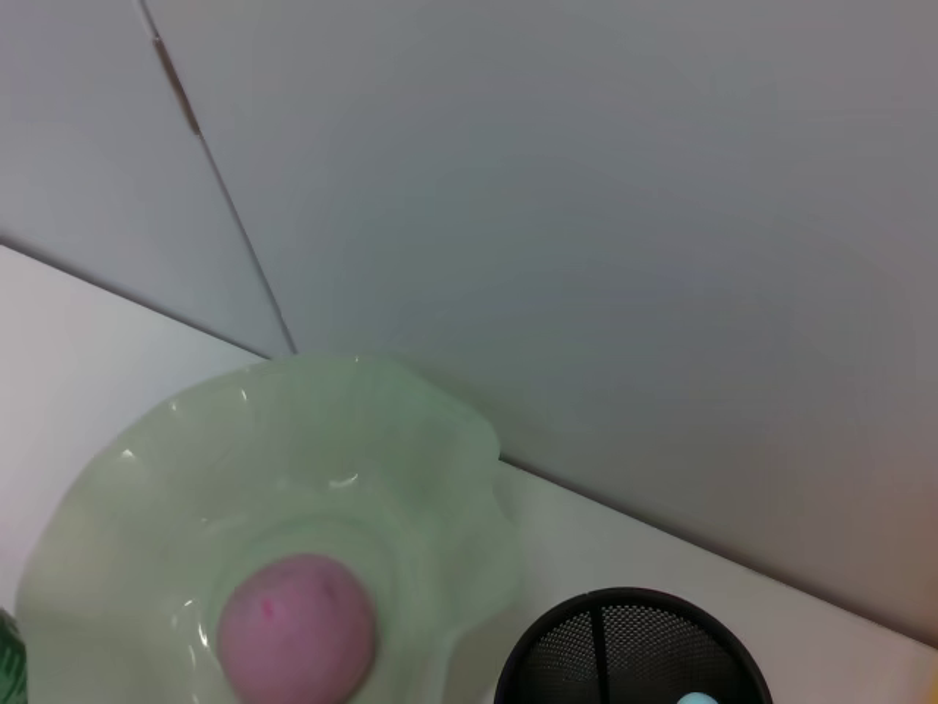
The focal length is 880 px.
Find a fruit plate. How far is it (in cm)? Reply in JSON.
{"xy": [346, 461], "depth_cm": 45.1}
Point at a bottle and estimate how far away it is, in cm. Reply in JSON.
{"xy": [10, 644], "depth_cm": 35.4}
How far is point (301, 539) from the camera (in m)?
0.437
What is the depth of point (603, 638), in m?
0.302
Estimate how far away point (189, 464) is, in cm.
43.8
